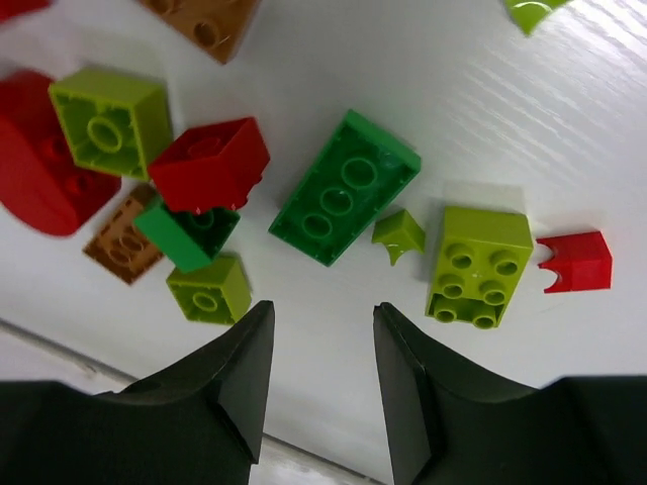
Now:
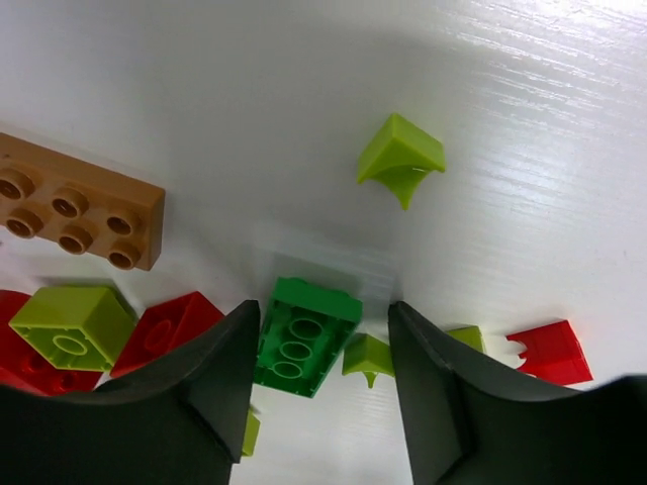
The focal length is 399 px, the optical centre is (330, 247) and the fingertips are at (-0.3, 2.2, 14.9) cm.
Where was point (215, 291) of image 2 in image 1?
[272, 120]
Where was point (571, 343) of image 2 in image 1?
[602, 250]
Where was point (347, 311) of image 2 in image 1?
[408, 158]
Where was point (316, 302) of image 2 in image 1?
[382, 141]
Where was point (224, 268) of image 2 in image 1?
[294, 91]
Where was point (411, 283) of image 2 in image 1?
[479, 152]
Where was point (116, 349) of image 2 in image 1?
[152, 153]
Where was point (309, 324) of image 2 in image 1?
[363, 169]
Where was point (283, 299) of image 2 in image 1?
[354, 126]
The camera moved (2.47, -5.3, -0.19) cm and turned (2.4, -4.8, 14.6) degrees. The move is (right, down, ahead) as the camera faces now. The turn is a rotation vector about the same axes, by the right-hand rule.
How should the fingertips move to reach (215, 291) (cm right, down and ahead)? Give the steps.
Match in image 1: (272, 120)
Lens distortion: small
Without the rotation = (272, 120) rotated by (-2.4, 4.8, -14.6) degrees = (279, 153)
Parallax in y = 153 - 291 = -138 px
Pixels from centre = 153 - 247 = -94 px
Depth = (focal length * move down - pixels from centre * move ahead) / parallax = (399 * (-5.3) - (-94) * (-0.19)) / (-138) = (-2114.7 - 17.86) / (-138) = -2132.56 / (-138) = 15.5 cm
Right of the camera = (x - centre x) * depth / focal length = (215 - 330) * 15.5 / 399 = -4.5 cm
Down from the camera = (y - centre y) * depth / focal length = (291 - 247) * 15.5 / 399 = 1.7 cm
Offset = (right, down, depth) - fingertips = (-4.5, 1.7, 15.5) - (-0.3, 2.2, 14.9) = (-4.2, -0.5, 0.6) cm
If I closed now, would that point be between the fingertips? maybe
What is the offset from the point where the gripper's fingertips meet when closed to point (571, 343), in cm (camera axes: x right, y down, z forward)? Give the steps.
Match in image 1: (602, 250)
Lens distortion: small
Without the rotation = (602, 250) rotated by (-2.4, 4.8, -14.6) degrees = (646, 190)
Parallax in y = 190 - 343 = -153 px
Pixels from centre = 190 - 247 = -57 px
Depth = (focal length * move down - pixels from centre * move ahead) / parallax = (399 * (-5.3) - (-57) * (-0.19)) / (-153) = (-2114.7 - 10.83) / (-153) = -2125.53 / (-153) = 13.9 cm
Right of the camera = (x - centre x) * depth / focal length = (571 - 330) * 13.9 / 399 = 8.4 cm
Down from the camera = (y - centre y) * depth / focal length = (343 - 247) * 13.9 / 399 = 3.3 cm
Offset = (right, down, depth) - fingertips = (8.4, 3.3, 13.9) - (-0.3, 2.2, 14.9) = (8.7, 1.1, -1.0) cm
If I closed now, would that point be between the fingertips? no
